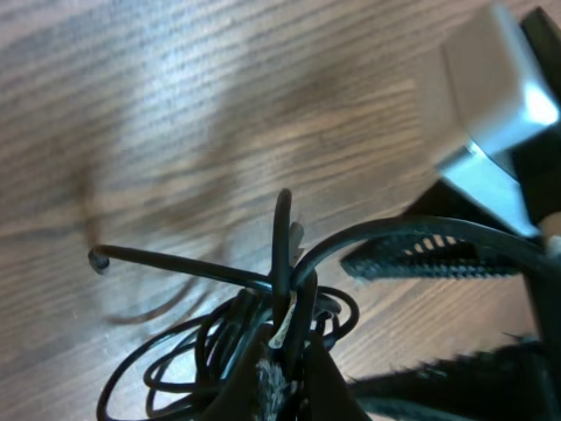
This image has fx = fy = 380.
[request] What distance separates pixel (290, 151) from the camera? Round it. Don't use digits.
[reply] twenty-five centimetres
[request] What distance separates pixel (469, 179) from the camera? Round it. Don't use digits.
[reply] seven centimetres
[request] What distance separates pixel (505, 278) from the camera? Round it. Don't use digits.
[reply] thirty-eight centimetres
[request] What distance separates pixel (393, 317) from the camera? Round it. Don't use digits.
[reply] thirty-three centimetres
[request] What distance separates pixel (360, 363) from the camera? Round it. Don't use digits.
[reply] thirty-three centimetres
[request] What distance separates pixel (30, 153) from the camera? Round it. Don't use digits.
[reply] nineteen centimetres
